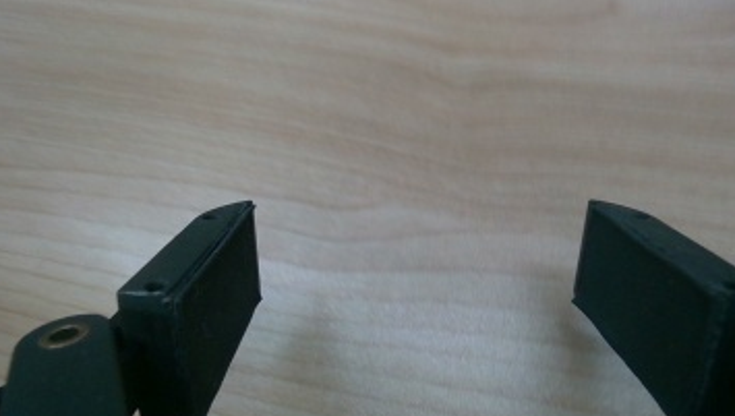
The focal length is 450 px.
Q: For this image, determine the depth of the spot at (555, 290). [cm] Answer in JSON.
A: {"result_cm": 11.4}
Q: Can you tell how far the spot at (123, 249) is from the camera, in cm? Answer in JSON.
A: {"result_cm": 13.5}
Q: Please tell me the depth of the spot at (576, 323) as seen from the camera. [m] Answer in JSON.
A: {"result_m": 0.109}
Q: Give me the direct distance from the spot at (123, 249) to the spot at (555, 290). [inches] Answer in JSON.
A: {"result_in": 4.8}
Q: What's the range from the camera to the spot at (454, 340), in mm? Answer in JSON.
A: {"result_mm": 112}
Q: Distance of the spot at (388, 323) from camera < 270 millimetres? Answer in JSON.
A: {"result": true}
